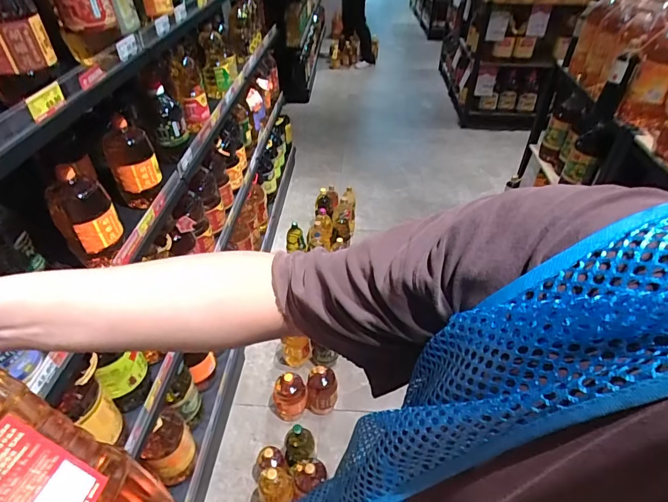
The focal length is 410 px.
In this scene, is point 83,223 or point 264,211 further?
point 264,211

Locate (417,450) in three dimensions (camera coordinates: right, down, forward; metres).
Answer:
(0.051, 0.122, 0.253)

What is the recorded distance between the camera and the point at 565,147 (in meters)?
1.808

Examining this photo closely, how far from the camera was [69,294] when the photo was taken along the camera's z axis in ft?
1.056

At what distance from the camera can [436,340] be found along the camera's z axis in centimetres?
27.9

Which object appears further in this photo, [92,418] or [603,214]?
[92,418]

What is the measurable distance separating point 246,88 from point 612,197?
7.018 ft

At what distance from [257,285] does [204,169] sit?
50.72 inches

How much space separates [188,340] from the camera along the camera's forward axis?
0.371m

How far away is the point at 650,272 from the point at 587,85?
5.584ft

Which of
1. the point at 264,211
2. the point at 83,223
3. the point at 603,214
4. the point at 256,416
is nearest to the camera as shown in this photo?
the point at 603,214

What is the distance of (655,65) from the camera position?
1230 mm

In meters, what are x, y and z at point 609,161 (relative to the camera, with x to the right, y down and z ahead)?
(0.937, -0.303, 1.406)

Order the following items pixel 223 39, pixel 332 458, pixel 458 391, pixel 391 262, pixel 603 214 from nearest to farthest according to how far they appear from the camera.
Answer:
1. pixel 603 214
2. pixel 458 391
3. pixel 391 262
4. pixel 332 458
5. pixel 223 39

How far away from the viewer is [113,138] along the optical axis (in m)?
1.044

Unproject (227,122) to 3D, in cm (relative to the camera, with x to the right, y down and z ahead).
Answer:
(-47.8, -57.7, 185.5)

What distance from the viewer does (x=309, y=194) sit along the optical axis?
2.859 m

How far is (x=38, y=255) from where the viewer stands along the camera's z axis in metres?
0.860

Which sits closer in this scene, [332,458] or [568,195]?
[568,195]

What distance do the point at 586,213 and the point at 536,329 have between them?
2.80 inches

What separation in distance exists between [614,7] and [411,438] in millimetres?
1727

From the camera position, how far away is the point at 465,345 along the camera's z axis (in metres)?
0.256

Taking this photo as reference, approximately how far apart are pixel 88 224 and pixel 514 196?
888mm
